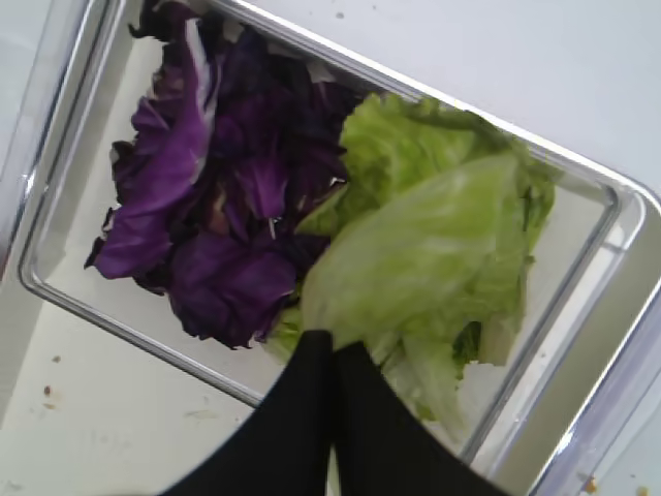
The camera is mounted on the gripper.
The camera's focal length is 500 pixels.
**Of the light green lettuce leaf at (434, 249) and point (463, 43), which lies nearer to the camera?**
The light green lettuce leaf at (434, 249)

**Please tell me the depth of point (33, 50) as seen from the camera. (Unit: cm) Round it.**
24 cm

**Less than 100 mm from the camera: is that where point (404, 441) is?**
Yes

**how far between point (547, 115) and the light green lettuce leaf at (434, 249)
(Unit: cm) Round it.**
13 cm

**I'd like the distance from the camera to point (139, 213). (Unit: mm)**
200 mm

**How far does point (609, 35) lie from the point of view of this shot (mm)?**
205 mm

